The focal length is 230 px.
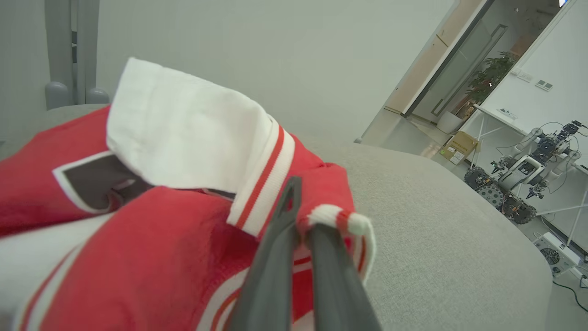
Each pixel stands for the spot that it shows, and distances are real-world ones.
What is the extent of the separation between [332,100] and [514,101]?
301.8 centimetres

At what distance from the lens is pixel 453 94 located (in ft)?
11.41

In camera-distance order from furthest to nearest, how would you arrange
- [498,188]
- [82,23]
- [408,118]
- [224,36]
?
[408,118]
[498,188]
[224,36]
[82,23]

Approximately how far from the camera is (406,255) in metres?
0.28

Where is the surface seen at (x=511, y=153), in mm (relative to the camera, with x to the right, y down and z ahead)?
(2153, -280, 2140)

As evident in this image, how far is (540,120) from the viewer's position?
2271 mm

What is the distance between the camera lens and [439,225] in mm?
397

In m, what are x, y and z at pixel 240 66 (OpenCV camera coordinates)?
(-0.148, -0.308, 0.592)

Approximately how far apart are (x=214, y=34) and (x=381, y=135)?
197.9 cm

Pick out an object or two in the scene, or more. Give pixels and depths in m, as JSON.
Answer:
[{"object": "seat", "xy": [436, 220], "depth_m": 0.405}, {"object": "clothing", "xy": [183, 134], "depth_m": 0.152}]

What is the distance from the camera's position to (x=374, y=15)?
64.1 cm

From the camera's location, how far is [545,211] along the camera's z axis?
208.9 cm

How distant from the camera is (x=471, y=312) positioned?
0.848ft

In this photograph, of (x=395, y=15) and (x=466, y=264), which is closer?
(x=466, y=264)

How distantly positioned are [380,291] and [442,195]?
1.363ft

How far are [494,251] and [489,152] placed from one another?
3020 millimetres

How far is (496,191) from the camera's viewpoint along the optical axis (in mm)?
1913

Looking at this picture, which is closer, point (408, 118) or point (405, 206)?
point (405, 206)
